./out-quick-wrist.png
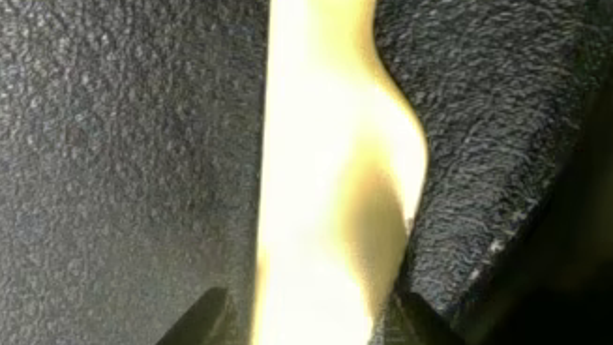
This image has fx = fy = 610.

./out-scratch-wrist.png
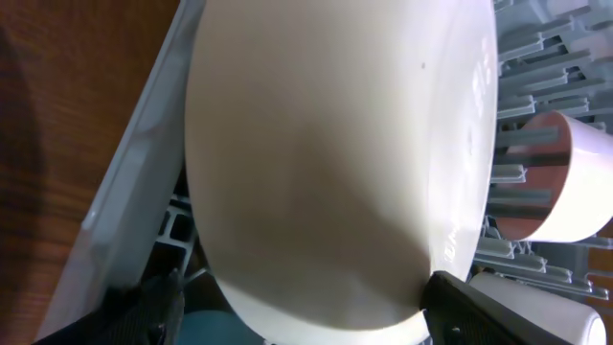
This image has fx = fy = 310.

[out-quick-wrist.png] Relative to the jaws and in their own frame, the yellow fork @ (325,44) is 0.2 cm to the right, 4.6 cm up and 0.0 cm forward.
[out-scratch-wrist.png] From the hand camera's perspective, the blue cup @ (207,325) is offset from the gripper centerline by 7.0 cm down.
